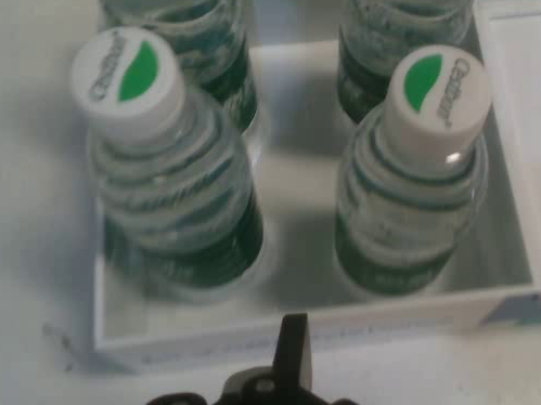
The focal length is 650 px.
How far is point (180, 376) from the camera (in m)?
0.342
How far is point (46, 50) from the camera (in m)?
0.410
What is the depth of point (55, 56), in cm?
40.8
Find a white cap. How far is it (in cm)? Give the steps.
Pixel: (128, 85)
Endpoints: (102, 32), (154, 137)
Size in the image = sqrt((154 - 102)**2 + (137 - 32)**2) = 117 px
Physical size ~ 3.5 cm
Distance = focal length * physical size / size in the image = 650 * 3.5 / 117 = 19.4 cm
